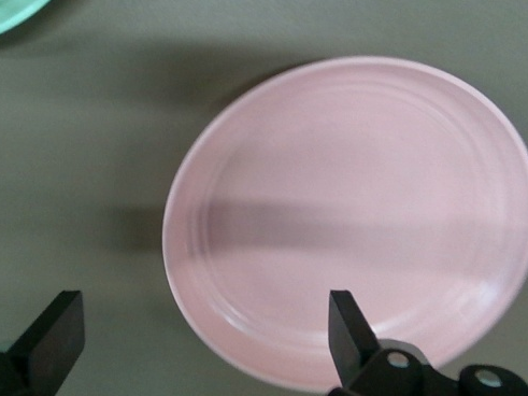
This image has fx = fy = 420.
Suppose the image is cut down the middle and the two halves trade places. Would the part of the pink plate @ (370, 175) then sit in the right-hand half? No.
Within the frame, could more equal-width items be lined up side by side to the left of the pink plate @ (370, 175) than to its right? Yes.
